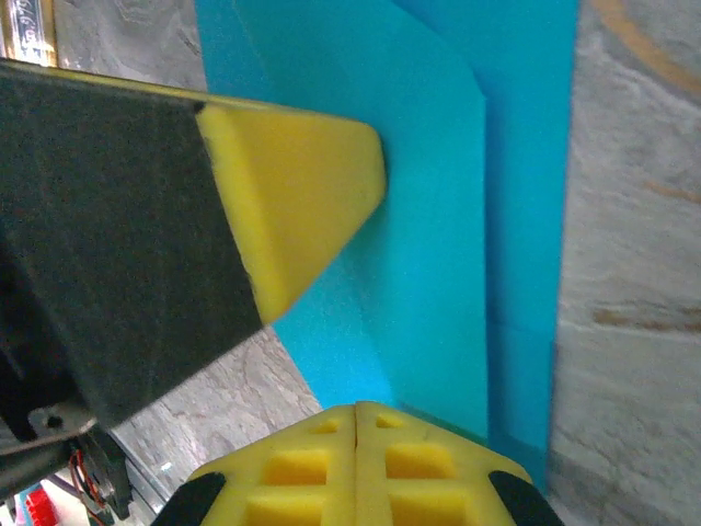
Q: camera to pixel column 402, row 31 distance pls
Roughly is fine. Use a full sentence.
A: Pixel column 402, row 31 appears at a camera distance of 0.08 meters.
Q: Tell me which of pixel column 664, row 493 and pixel column 58, row 54 is more distant from the lens. Use a full sentence.
A: Comparing how far pixel column 664, row 493 and pixel column 58, row 54 are from the camera, the farther is pixel column 58, row 54.
Q: how about pixel column 546, row 175, is it farther than 0.031 meters from the camera
Answer yes or no.
A: Yes.
Q: What is the Euclidean distance between pixel column 546, row 175 and pixel column 664, row 493? Roughly is fine. Use a full sentence.
A: A string stretched from pixel column 546, row 175 to pixel column 664, row 493 would measure 0.06 meters.
Q: Pixel column 58, row 54 and pixel column 402, row 31: distance? Roughly is fine. Use a full sentence.
A: The vector from pixel column 58, row 54 to pixel column 402, row 31 has a length of 0.18 meters.
Q: Camera-to-pixel column 469, row 174 range? Roughly is fine. Tell me briefly.
A: Pixel column 469, row 174 is at a depth of 0.08 meters.
